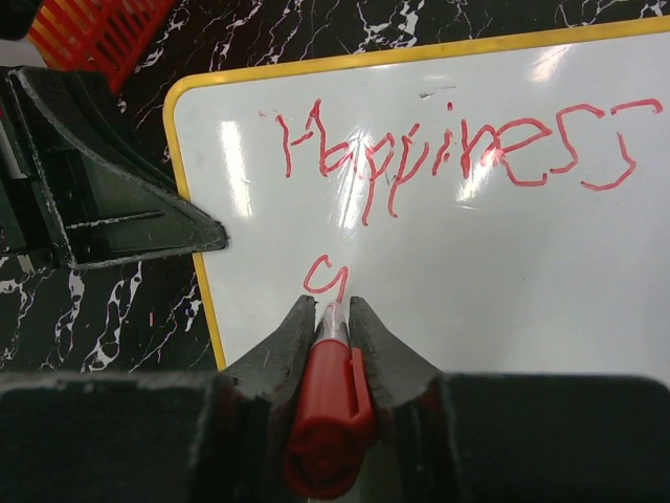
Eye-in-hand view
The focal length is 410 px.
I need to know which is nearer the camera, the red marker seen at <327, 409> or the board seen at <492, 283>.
the red marker
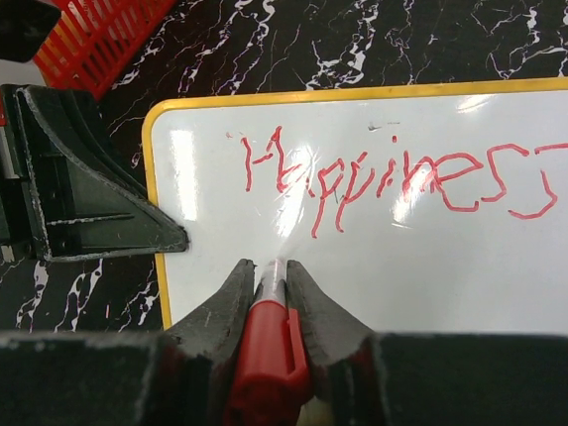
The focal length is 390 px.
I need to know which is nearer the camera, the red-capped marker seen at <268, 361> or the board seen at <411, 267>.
the red-capped marker
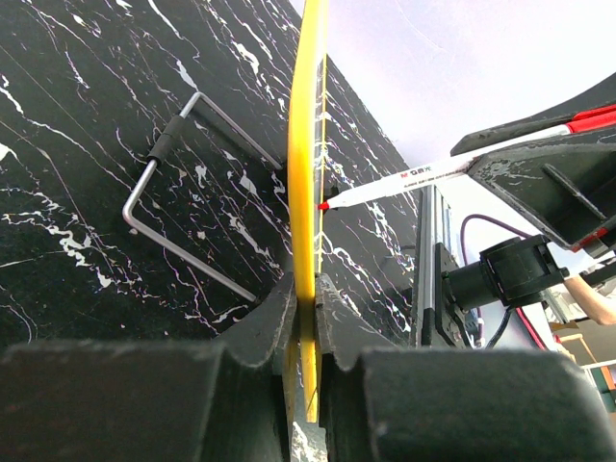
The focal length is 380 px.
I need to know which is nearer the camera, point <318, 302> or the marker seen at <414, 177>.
point <318, 302>
